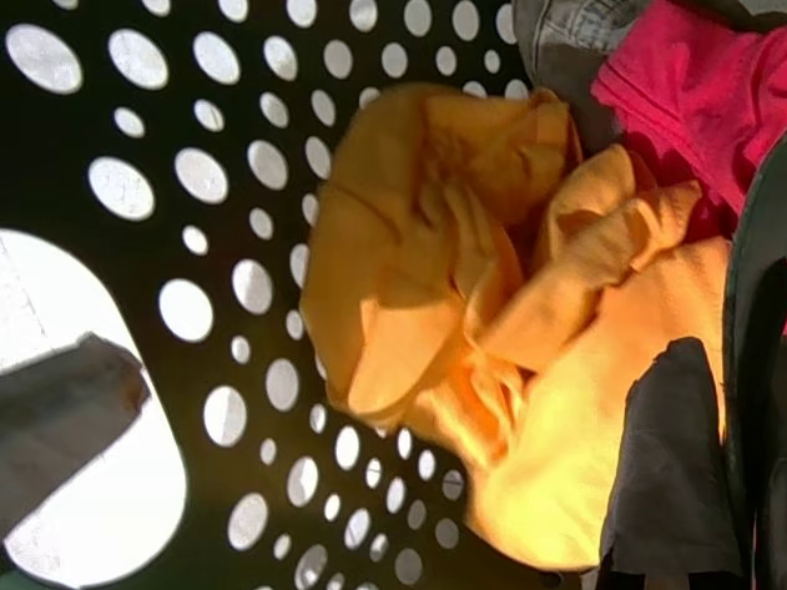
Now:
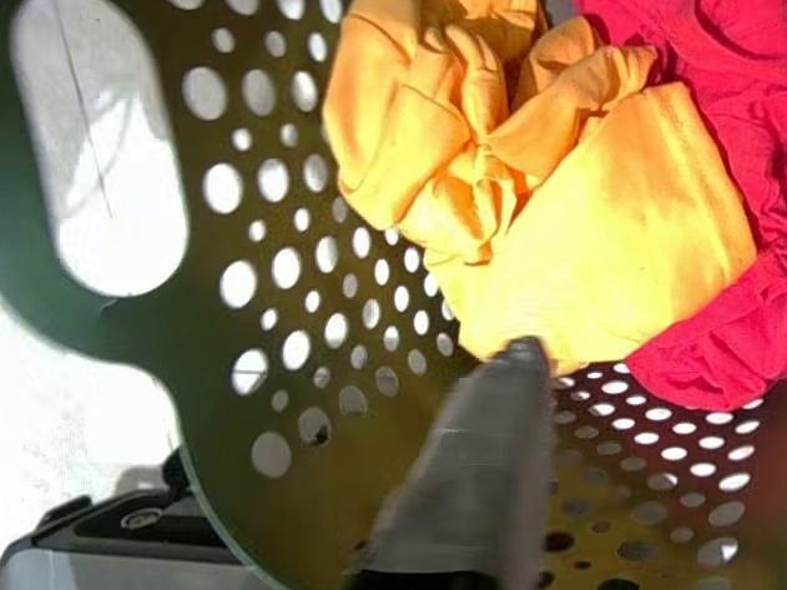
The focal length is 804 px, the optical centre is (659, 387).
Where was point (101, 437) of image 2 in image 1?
hidden
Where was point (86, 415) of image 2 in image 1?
hidden
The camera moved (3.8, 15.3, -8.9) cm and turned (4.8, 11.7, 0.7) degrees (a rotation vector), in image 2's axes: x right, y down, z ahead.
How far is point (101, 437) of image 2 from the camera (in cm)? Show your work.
Same point in image 1: hidden, so can't triangulate
Estimated depth ≈ 75.0 cm
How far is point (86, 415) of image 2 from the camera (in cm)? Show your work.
Same point in image 1: hidden, so can't triangulate
Estimated depth ≈ 74.5 cm
